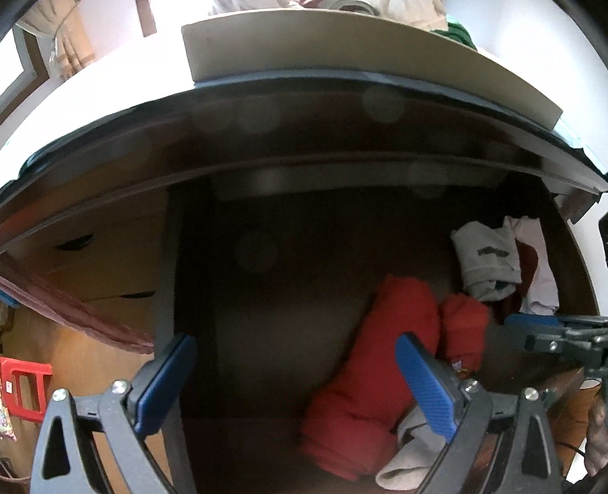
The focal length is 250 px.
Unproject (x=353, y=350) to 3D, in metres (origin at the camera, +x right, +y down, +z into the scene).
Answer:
(0.034, 0.068, 0.151)

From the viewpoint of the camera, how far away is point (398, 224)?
0.239 m

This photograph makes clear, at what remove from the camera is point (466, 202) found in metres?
0.262

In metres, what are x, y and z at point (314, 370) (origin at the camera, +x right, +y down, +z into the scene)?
(0.008, 0.091, 0.168)

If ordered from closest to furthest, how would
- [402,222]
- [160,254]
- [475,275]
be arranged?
[160,254], [475,275], [402,222]

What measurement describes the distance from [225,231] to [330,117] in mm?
150

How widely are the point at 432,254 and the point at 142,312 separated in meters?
0.480

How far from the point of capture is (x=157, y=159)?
107 millimetres

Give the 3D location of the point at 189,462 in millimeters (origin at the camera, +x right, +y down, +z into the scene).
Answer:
(-51, 96, 70)

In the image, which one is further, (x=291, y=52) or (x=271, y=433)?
(x=271, y=433)

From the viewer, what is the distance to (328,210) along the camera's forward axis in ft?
0.792

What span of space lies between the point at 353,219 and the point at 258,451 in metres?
0.219

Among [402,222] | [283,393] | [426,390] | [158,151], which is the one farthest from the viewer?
[402,222]

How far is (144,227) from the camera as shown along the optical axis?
0.659ft

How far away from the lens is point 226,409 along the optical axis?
147 millimetres

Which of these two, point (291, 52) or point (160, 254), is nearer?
point (291, 52)

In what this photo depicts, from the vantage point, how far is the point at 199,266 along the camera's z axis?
165mm

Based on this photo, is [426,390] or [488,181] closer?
[426,390]

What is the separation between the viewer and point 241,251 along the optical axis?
211 millimetres

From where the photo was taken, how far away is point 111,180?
4.22 inches

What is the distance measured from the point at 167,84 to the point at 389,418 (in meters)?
0.219

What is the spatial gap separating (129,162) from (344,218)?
19.0 cm

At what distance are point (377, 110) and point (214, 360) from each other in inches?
7.39
